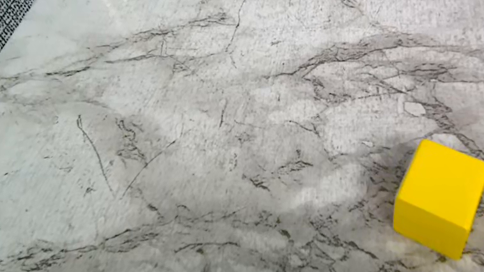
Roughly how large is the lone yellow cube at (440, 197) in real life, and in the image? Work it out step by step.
True span ≈ 4.0 cm
Edge pixels: (421, 244), (459, 151)
Span in pixels = √((459 − 421)² + (244 − 151)²) = 100 px
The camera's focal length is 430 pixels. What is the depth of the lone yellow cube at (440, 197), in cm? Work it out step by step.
Distance from the camera = focal length × true span ÷ span in pixels = 430 × 4.0 ÷ 100 = 17.2 cm
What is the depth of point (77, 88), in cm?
26.8
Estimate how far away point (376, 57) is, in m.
0.254
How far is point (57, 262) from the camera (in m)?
0.202
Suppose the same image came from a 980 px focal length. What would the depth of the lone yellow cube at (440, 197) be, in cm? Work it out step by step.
Distance from the camera = focal length × true span ÷ span in pixels = 980 × 4.0 ÷ 100 = 39.2 cm
